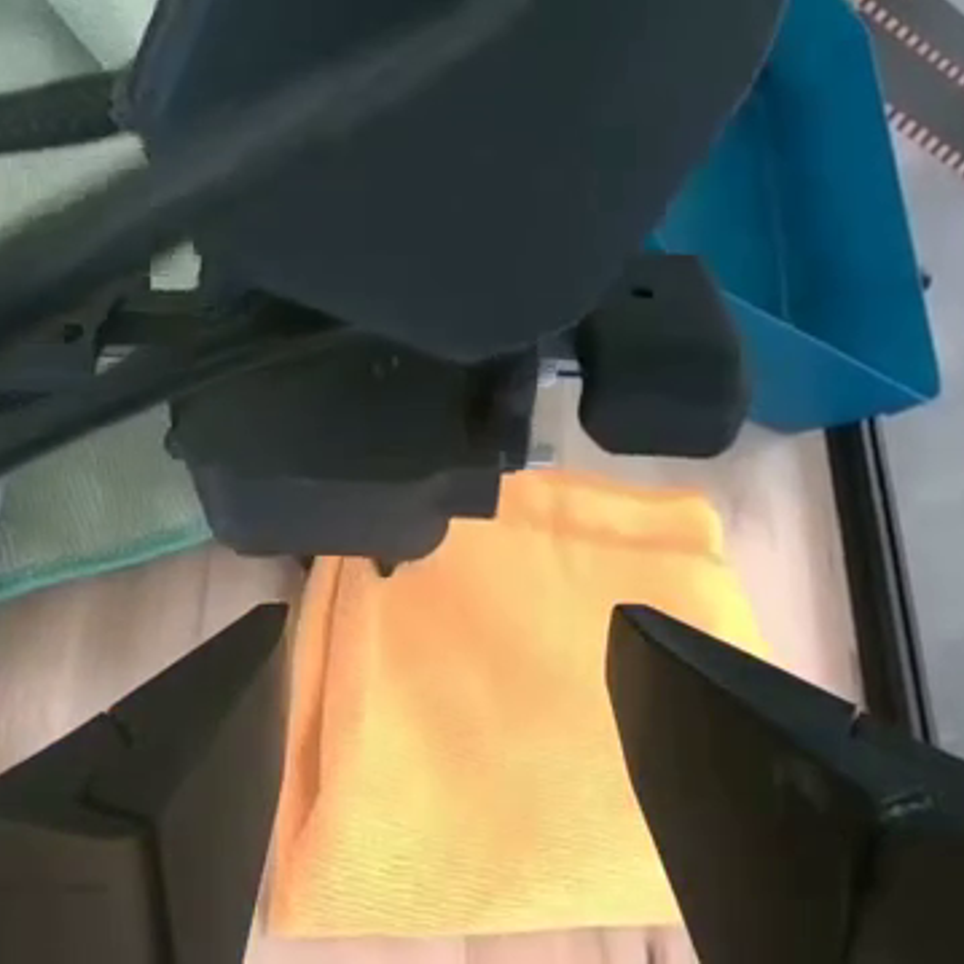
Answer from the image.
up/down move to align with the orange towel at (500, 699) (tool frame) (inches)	4.4 down
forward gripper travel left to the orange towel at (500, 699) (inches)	5.8
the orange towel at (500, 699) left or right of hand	right
